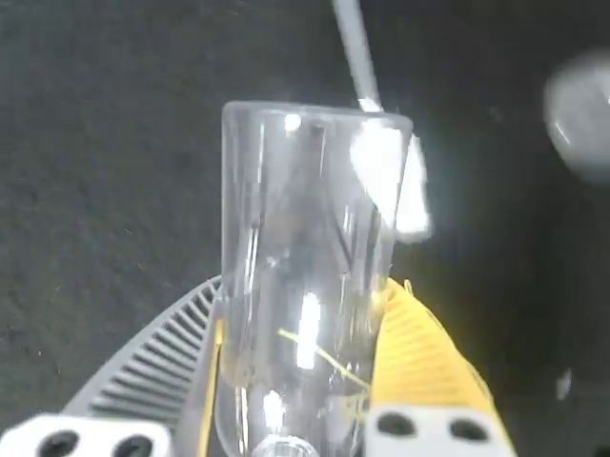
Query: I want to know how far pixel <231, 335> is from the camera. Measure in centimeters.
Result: About 13.2cm from the camera.
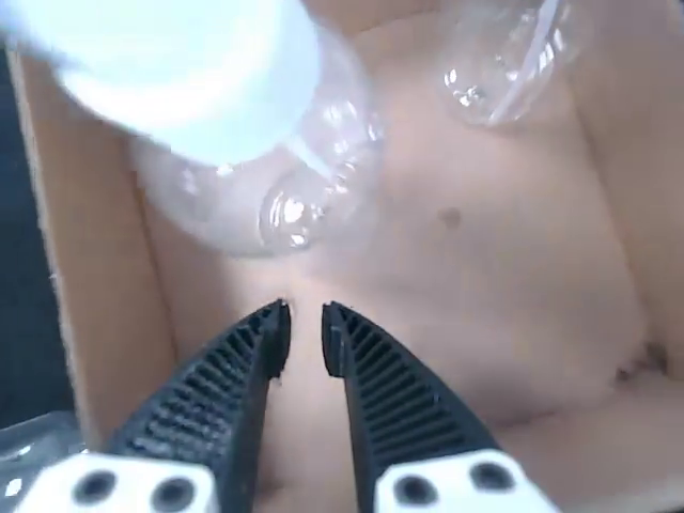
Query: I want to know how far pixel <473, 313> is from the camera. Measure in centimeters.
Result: About 15.9cm from the camera.
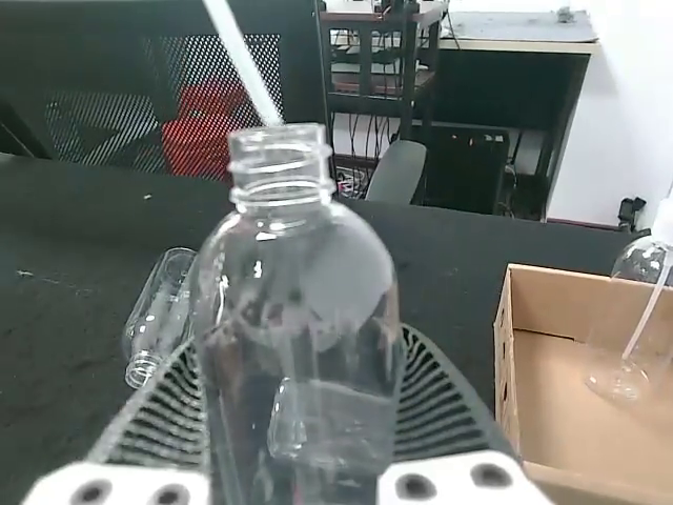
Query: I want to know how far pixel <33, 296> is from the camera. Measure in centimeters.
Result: About 36.3cm from the camera.
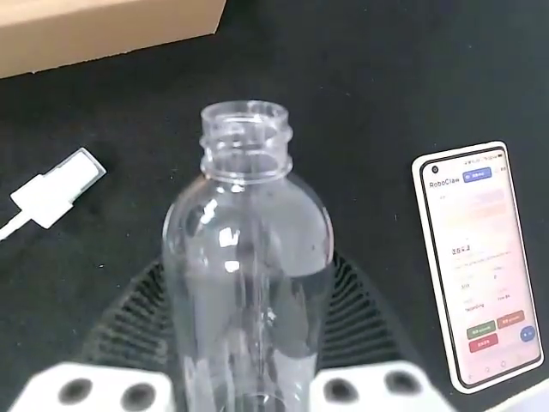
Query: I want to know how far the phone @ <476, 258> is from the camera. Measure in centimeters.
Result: About 26.8cm from the camera.
